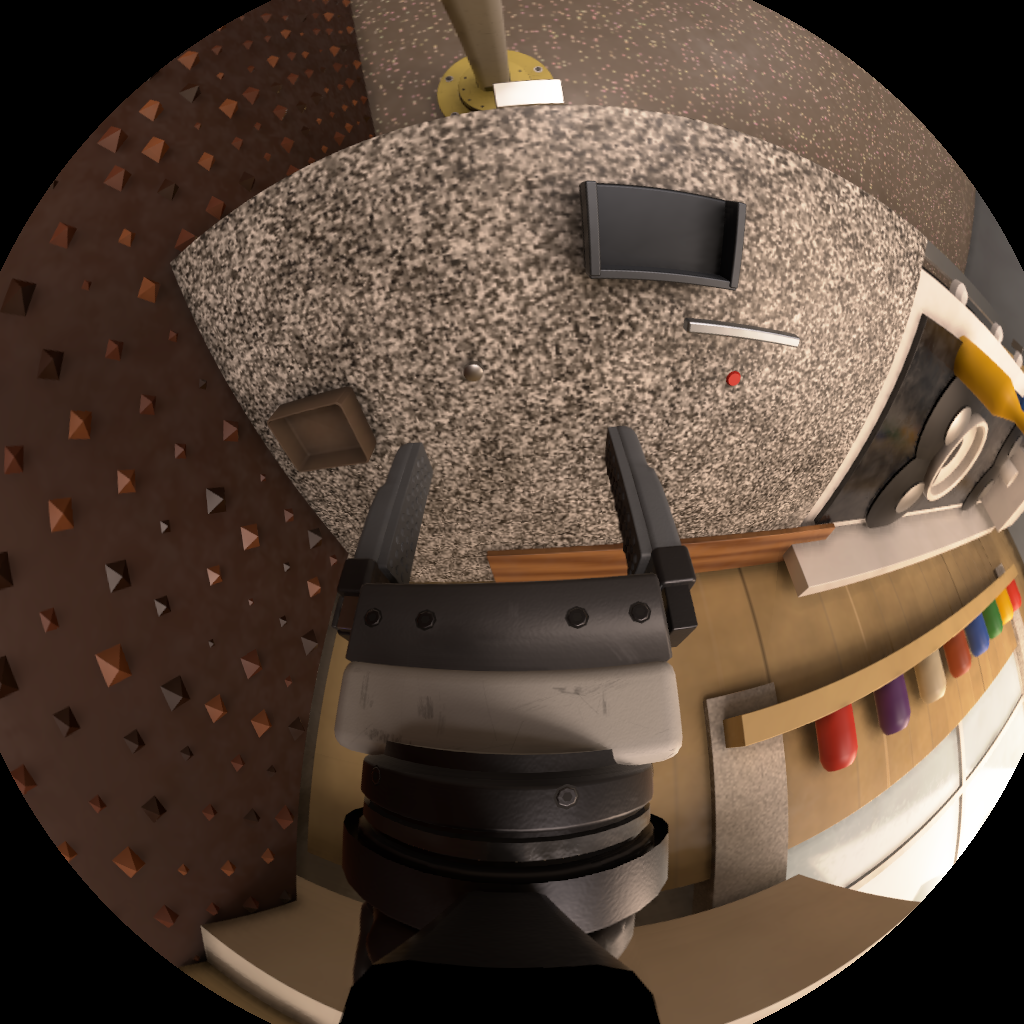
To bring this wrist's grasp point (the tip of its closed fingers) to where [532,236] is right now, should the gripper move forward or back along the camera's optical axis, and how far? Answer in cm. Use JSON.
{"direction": "forward", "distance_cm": 11.5}

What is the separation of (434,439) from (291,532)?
1.020ft

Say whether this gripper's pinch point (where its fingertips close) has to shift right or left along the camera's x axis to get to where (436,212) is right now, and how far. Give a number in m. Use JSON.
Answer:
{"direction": "left", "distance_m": 0.070}

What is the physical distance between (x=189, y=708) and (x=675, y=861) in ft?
2.649

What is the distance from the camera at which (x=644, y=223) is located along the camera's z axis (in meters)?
0.213

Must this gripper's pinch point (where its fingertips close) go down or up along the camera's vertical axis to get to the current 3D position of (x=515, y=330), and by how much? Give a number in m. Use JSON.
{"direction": "up", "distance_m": 0.166}

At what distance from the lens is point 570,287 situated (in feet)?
0.927

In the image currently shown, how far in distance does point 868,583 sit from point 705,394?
0.876 metres

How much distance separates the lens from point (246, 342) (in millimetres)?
303

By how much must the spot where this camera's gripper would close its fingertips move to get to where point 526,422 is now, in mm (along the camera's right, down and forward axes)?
(17, -88, 291)

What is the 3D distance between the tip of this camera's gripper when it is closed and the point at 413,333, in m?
0.280

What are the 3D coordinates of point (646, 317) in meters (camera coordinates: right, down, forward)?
(0.142, -0.205, 0.300)

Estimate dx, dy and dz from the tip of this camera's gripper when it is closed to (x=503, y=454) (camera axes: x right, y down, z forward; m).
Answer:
(-0.013, -0.055, 0.334)

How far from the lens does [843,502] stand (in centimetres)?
51.3

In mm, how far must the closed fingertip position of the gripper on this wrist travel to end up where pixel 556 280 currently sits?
255

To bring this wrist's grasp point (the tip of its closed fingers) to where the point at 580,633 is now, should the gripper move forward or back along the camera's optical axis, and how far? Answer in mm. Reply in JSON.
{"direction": "back", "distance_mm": 65}

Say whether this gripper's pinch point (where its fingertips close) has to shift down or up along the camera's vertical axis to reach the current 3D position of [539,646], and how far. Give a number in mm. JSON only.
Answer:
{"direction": "down", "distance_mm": 50}

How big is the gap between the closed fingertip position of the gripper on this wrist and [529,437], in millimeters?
319

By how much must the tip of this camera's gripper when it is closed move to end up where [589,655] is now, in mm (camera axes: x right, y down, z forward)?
(14, 51, -68)

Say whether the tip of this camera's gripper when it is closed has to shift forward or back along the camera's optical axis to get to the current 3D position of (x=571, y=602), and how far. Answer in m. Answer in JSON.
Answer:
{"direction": "back", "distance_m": 0.061}
